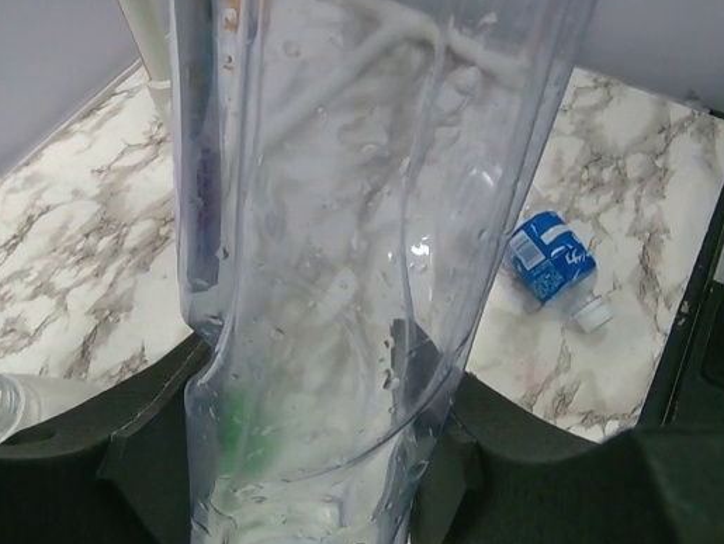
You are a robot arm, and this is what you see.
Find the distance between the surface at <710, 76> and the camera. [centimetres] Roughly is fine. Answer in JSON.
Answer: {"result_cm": 71}
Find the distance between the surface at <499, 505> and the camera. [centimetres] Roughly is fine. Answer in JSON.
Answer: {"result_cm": 6}
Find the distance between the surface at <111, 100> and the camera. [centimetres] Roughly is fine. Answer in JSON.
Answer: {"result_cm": 69}
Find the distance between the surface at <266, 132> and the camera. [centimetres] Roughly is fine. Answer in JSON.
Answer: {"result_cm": 8}
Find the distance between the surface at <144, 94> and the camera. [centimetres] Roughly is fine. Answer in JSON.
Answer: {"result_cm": 70}
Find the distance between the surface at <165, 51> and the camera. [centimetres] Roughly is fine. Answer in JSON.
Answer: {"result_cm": 43}
